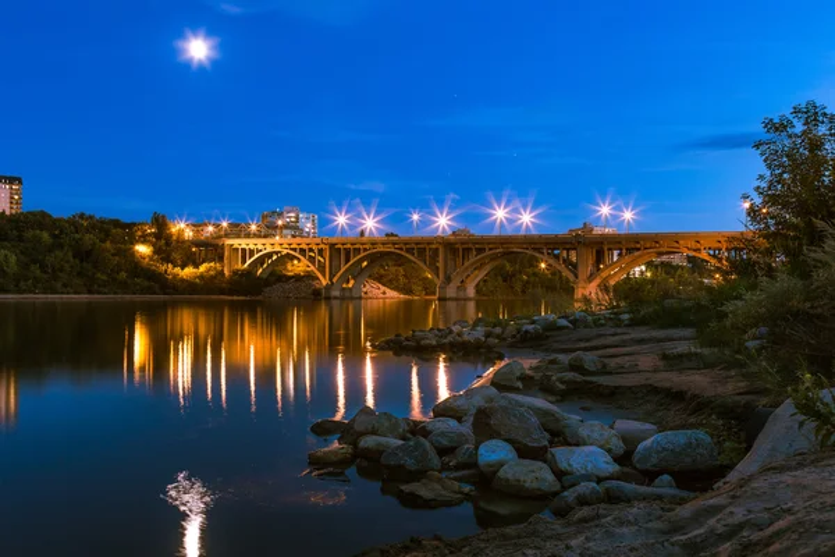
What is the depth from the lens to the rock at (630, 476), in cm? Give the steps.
Edge pixels: (614, 474), (647, 484)
Actual size parallel to the image plane ≈ 35.9 cm
Size in pixels = √((647 − 614)² + (484 − 474)²) = 34 px
Focal length ≈ 720 px
Depth = focal length × actual size ÷ size in pixels = 720 × 35.9 ÷ 34 = 760.2 cm
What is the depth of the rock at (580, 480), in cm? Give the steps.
Edge pixels: (561, 482), (596, 476)
Actual size parallel to the image plane ≈ 36.7 cm
Size in pixels = √((596 − 561)² + (482 − 476)²) = 36 px
Depth = focal length × actual size ÷ size in pixels = 720 × 36.7 ÷ 36 = 734.0 cm
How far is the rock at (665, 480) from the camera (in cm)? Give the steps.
Edge pixels: (651, 484), (676, 485)
Actual size parallel to the image plane ≈ 25.0 cm
Size in pixels = √((676 − 651)² + (485 − 484)²) = 25 px
Depth = focal length × actual size ÷ size in pixels = 720 × 25.0 ÷ 25 = 720.0 cm
